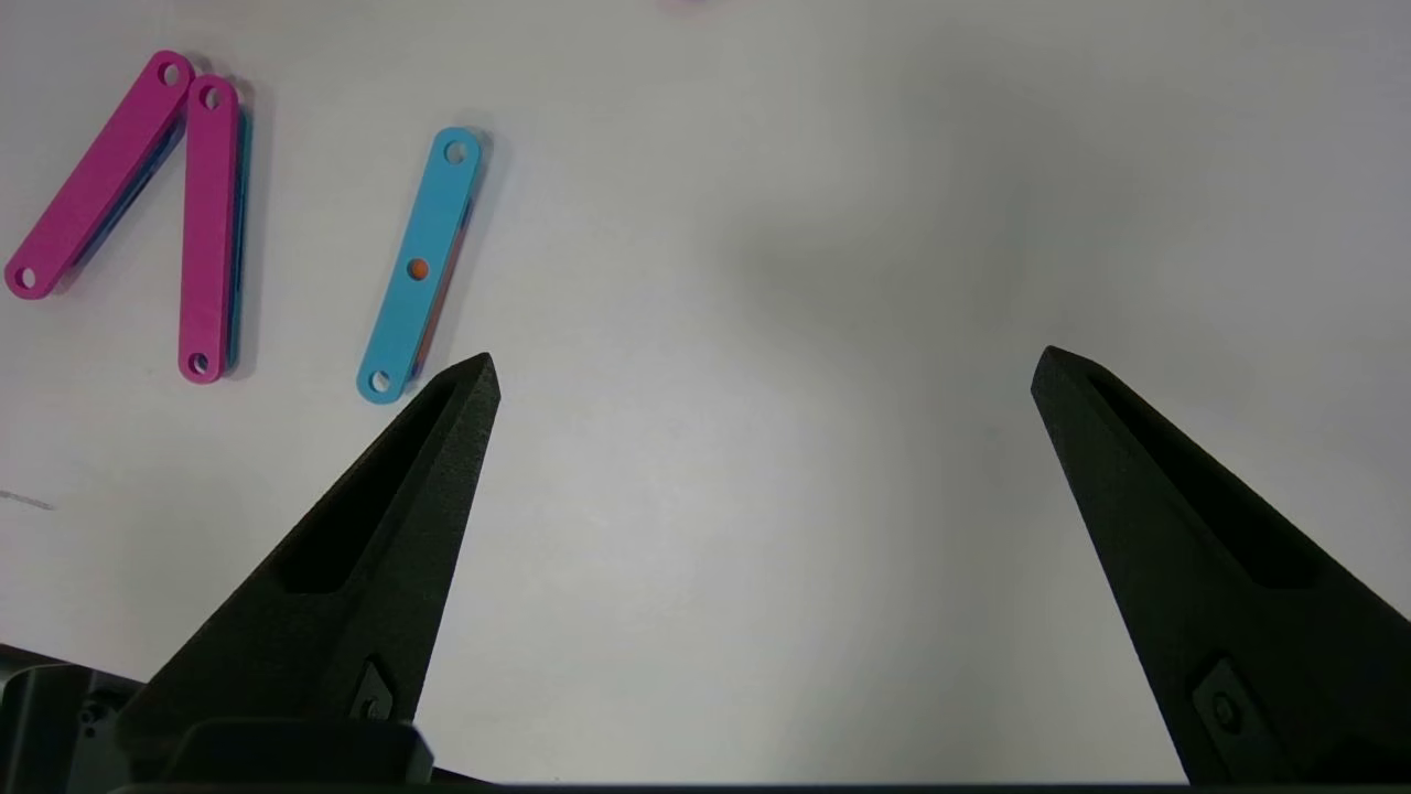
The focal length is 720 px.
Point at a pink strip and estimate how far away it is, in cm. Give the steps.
Pixel: (144, 117)
Opposite edges: (79, 162), (123, 192)
Size in the image = sqrt((123 - 79)^2 + (192 - 162)^2) = 53 px
Real size ≈ 2.2 cm
Depth = focal length * real size / size in the image = 720 * 2.2 / 53 = 29.9 cm
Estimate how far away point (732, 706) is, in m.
0.32
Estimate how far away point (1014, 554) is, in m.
0.30
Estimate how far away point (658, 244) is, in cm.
30.0
